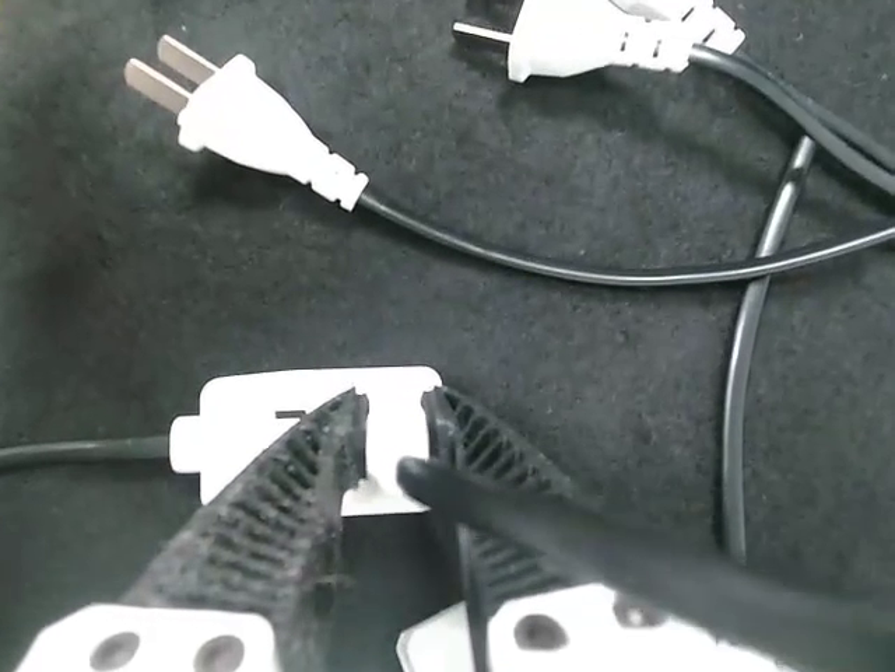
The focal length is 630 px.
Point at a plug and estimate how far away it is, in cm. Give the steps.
Position in the image: (561, 38)
Edges: (489, 43), (735, 26)
Size in pixels = √((735 − 489)² + (43 − 26)²) = 247 px
True size ≈ 5.7 cm
Distance from the camera = focal length × true size / size in pixels = 630 × 5.7 / 247 = 14.5 cm
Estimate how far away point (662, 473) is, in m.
0.152
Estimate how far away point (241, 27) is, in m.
0.149
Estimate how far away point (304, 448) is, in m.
0.112
